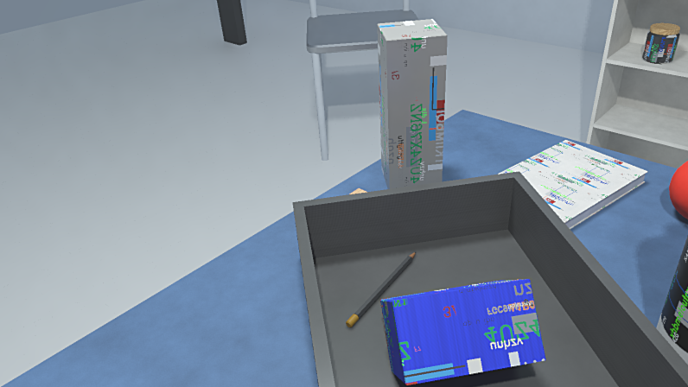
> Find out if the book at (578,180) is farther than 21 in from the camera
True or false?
True.
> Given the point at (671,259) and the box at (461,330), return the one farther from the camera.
I think the point at (671,259).
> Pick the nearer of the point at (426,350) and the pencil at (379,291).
The nearer one is the point at (426,350).
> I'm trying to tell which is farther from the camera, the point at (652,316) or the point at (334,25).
My answer is the point at (334,25).
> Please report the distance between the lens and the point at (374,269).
Maybe 23.9 in.
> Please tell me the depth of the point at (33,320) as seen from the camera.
The depth is 59.6 in.
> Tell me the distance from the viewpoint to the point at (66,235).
Estimated at 73.0 in.
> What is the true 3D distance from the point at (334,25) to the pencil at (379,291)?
About 68.8 in.
